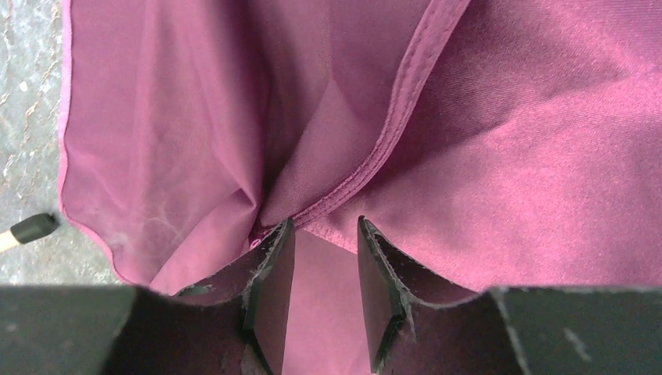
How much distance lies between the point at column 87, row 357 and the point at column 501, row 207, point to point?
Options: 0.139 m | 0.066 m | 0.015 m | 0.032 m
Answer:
0.139 m
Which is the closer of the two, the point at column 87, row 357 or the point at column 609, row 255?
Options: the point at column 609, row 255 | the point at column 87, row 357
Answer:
the point at column 87, row 357
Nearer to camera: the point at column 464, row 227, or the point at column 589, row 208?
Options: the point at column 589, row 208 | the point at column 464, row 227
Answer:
the point at column 589, row 208
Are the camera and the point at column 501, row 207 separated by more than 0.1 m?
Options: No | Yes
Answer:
Yes
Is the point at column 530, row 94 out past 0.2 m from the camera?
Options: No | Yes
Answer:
No
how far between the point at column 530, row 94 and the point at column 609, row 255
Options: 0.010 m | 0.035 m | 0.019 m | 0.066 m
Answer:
0.066 m
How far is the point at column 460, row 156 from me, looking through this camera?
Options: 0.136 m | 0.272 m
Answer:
0.136 m
